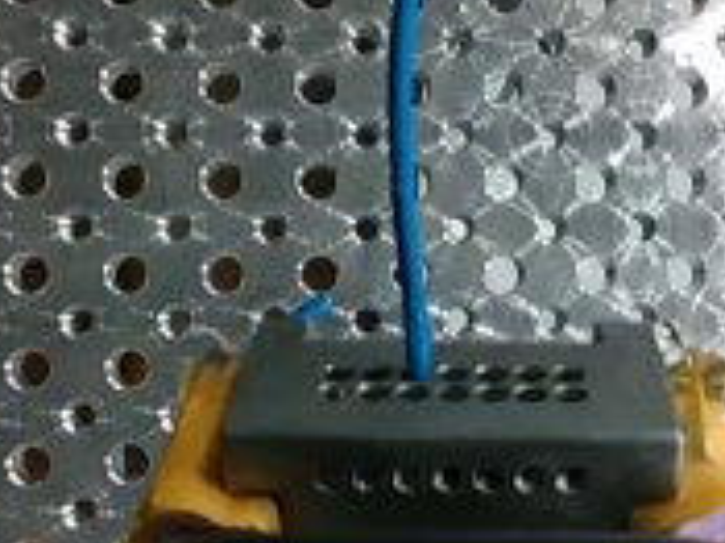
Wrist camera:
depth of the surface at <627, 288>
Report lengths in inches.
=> approximately 10.7in
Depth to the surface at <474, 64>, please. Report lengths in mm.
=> approximately 272mm
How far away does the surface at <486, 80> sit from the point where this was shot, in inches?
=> approximately 10.7in
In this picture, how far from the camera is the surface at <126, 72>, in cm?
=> approximately 27.2cm
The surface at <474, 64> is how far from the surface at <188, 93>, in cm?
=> approximately 6.2cm
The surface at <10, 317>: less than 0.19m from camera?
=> no
